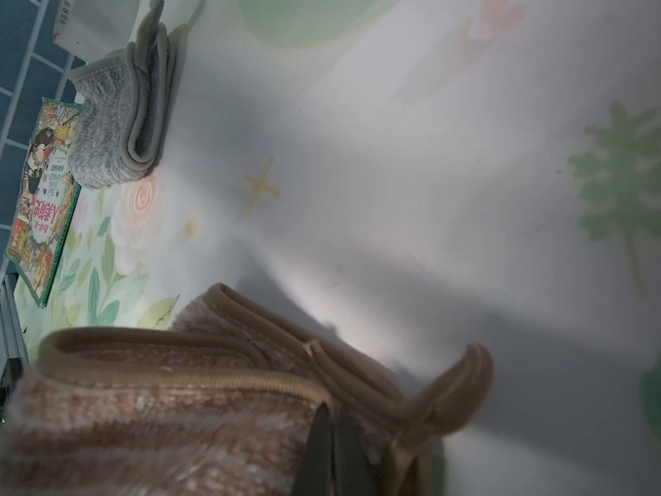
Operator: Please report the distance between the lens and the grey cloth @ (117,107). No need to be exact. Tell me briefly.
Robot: 23 cm, roughly.
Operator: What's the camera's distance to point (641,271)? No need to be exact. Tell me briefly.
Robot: Somewhere near 7 cm.
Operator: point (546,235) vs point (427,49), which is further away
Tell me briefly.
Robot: Point (427,49) is the more distant one.
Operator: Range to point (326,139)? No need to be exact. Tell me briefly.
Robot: The camera is 13 cm from point (326,139).
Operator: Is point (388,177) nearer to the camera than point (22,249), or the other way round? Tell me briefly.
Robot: Point (388,177) sits closer.
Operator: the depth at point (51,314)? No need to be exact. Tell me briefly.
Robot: The camera is 30 cm from point (51,314).
